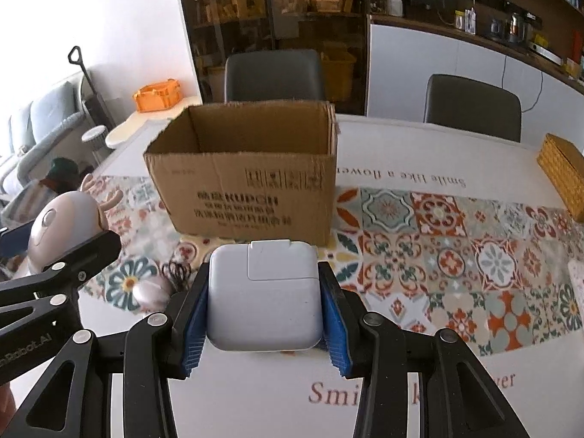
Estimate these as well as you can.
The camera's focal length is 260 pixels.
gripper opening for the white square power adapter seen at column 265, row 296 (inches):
1.6
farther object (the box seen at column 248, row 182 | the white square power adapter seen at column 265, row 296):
box
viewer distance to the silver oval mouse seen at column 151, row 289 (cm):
29.8
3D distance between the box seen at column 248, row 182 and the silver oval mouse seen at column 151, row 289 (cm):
18.2
